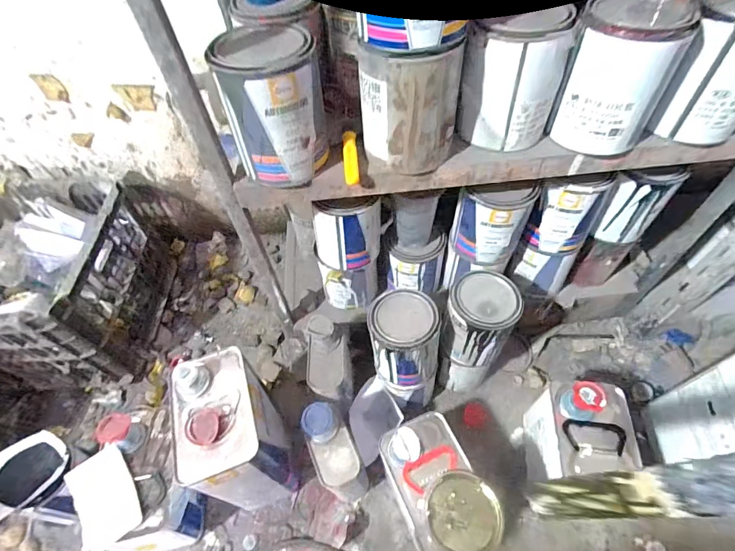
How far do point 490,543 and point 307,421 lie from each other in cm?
27.2

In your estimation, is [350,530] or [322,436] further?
[350,530]

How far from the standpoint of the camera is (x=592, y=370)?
2.584 ft

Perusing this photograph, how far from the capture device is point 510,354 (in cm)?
80.2

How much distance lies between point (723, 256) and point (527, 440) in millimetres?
430

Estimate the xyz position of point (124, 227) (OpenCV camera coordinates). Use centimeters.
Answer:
(-49.9, -9.8, 80.2)

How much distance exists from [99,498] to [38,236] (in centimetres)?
52.7

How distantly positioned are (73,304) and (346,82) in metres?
0.560

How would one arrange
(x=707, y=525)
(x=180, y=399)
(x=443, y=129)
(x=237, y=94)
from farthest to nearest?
(x=707, y=525)
(x=180, y=399)
(x=443, y=129)
(x=237, y=94)

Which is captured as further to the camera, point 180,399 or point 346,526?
point 346,526

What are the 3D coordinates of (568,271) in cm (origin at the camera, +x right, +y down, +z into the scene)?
(36.8, -0.7, 71.1)

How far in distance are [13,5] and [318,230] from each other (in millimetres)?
542

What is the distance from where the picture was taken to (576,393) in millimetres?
563

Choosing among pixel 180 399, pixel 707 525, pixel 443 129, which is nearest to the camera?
pixel 443 129

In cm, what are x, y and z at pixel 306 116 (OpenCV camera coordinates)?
(-6.4, -16.7, 41.0)

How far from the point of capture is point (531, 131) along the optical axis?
0.459m

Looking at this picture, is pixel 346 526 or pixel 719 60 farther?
pixel 346 526

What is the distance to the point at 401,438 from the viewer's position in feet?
1.805

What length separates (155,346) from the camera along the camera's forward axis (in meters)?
0.868

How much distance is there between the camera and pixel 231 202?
488 mm

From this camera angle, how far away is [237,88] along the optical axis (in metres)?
0.372

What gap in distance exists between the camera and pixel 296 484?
27.51 inches

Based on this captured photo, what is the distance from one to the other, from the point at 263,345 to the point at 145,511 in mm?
381
